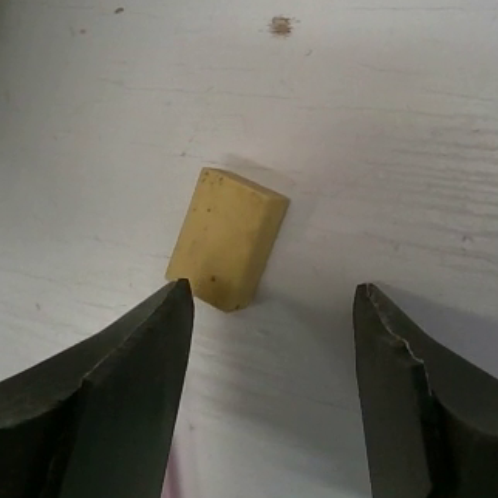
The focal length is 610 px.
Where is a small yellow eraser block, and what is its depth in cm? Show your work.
Location: (229, 238)
Opposite edges: (203, 299), (247, 180)
Span in pixels = √((247 − 203)² + (299 − 180)²) = 127 px
True span ≈ 3.4 cm
Distance = focal length × true span / span in pixels = 610 × 3.4 / 127 = 16.3 cm
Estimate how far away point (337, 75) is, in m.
0.153
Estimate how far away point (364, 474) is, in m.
0.150
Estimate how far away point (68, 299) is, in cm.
19.0
